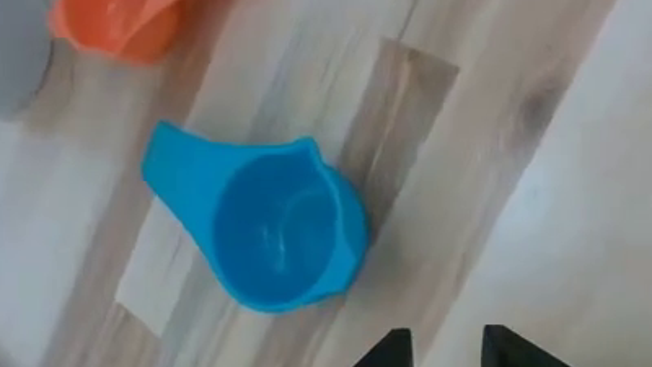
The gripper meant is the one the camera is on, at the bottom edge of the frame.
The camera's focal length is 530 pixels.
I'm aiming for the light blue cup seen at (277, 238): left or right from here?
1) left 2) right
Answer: 1) left
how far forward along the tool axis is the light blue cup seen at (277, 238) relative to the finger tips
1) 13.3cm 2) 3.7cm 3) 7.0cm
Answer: 1) 13.3cm
